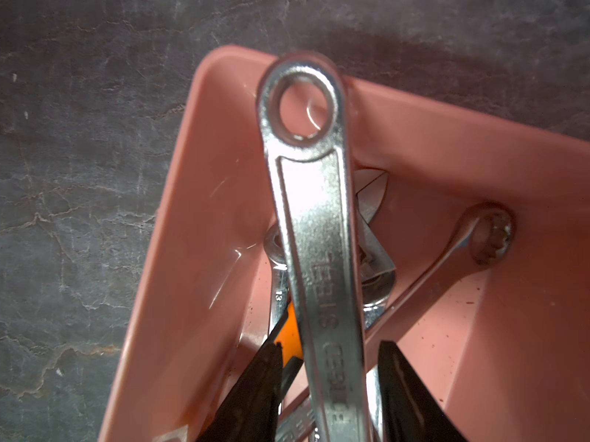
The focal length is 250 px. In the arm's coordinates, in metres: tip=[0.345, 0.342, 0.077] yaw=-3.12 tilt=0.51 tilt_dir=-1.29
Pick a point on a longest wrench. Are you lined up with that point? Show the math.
Longest wrench: at (318, 230)
Spot straight below the gripper: (327, 359)
Offset right in the image ≈ -0.001 m
Offset up in the image ≈ 0.047 m
Image right, in the arm's axes = (cos(yaw), sin(yaw)) = (cos(-3.12), sin(-3.12)) = (-1.000, -0.022)
Image up, in the arm's axes = (-sin(yaw), cos(yaw)) = (0.022, -1.000)
Move = offset right × image right + offset up × image up = -0.001 × (-1.000, -0.022) + 0.047 × (0.022, -1.000) = (0.002, -0.047) m
Goal = tip + move = (0.345, 0.342) + (0.002, -0.047) = (0.347, 0.295) m
Distance to move = √(0.002² + (-0.047)²) = 0.047 m
Lined up (within 0.02 m)? 0.047 ≥ 0.02, so no
